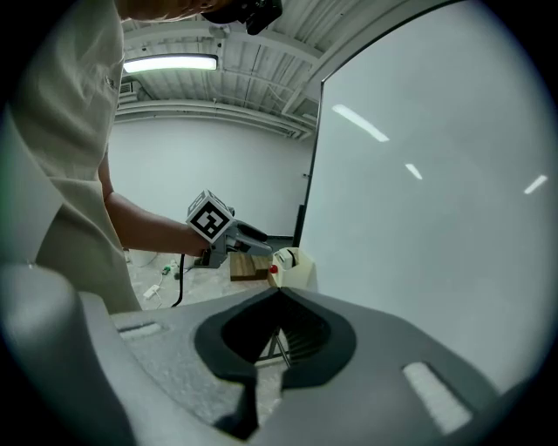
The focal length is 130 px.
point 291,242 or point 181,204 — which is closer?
point 181,204

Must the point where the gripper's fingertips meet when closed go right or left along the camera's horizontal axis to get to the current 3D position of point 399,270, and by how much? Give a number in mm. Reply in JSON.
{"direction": "right", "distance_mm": 211}

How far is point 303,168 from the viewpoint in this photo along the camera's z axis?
2764 millimetres

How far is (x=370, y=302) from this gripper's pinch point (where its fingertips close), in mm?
239

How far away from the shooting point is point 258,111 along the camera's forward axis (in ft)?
5.88

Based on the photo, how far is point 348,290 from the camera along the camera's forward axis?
268 millimetres

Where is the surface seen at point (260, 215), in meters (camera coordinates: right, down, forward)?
(-0.409, -0.152, 2.638)

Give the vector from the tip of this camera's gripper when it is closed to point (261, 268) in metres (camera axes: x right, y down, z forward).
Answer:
(-0.264, 0.590, 1.672)

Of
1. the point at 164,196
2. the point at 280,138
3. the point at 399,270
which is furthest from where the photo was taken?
the point at 280,138

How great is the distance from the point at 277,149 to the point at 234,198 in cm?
130.8

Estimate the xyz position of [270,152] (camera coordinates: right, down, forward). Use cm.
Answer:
(-19.3, -142.1, 242.8)

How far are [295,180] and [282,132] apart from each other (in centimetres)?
102.5

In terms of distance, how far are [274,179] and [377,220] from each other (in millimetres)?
2534

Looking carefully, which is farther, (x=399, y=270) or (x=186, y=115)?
(x=186, y=115)

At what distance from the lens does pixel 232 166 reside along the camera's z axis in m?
2.23

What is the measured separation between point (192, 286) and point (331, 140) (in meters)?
1.94

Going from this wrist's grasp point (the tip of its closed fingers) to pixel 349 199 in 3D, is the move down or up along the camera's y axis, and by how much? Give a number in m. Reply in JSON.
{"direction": "up", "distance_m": 0.112}

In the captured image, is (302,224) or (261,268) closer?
(302,224)

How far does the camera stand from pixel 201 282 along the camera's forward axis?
1.50m

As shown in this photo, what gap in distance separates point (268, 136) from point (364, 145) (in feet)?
8.66

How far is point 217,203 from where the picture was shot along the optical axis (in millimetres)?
224

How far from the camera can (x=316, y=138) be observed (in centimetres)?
43.8

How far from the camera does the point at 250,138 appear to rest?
2225mm

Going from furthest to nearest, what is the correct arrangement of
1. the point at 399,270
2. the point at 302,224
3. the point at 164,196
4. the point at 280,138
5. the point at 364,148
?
the point at 280,138, the point at 164,196, the point at 302,224, the point at 364,148, the point at 399,270

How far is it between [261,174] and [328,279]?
2449mm

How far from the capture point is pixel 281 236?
2.92m

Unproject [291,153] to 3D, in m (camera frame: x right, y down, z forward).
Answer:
(0.238, -1.474, 2.591)
